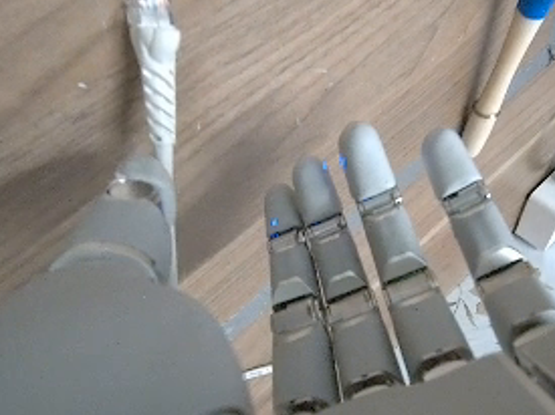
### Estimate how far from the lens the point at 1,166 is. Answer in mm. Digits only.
145

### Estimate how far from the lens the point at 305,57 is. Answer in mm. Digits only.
199

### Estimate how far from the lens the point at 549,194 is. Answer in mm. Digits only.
509

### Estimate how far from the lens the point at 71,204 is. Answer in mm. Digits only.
165

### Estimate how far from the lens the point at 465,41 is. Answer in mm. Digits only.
268

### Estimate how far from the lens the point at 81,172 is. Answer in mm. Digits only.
161

